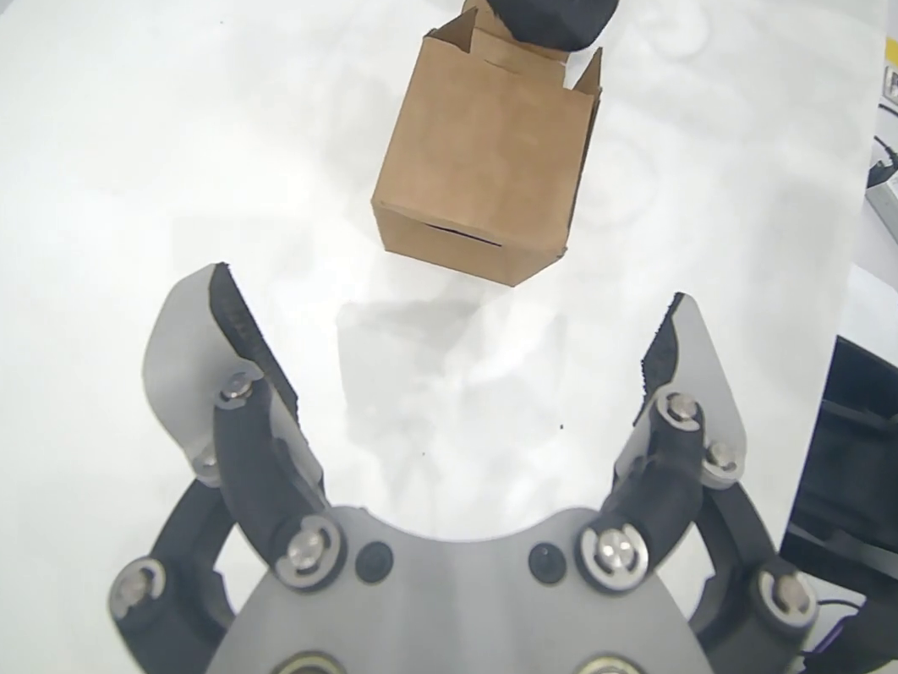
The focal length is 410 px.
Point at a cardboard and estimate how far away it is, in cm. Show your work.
Location: (488, 148)
Endpoints: (399, 113), (582, 165)
Apparent span = √((582 - 399)² + (165 - 113)²) = 190 px
Physical span ≈ 8.1 cm
Distance from the camera = focal length × physical span / apparent span = 410 × 8.1 / 190 = 17.5 cm
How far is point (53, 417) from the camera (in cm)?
19.1
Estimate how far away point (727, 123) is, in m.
0.291
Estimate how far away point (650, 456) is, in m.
0.075
